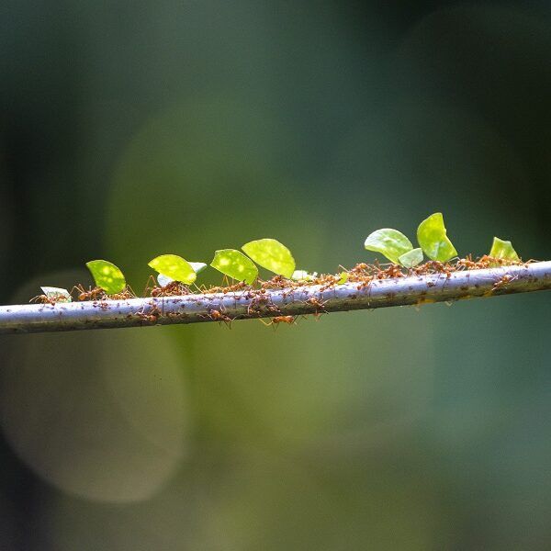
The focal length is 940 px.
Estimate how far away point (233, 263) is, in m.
0.257
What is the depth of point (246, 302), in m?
0.245
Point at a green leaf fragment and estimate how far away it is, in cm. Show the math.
Position in the image: (271, 255)
Edges: (245, 243), (294, 268)
Size in pixels = √((294 - 245)² + (268 - 243)²) = 55 px
True size ≈ 1.5 cm
Distance = focal length · true size / size in pixels = 940 · 1.5 / 55 = 25.6 cm
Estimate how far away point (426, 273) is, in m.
0.249
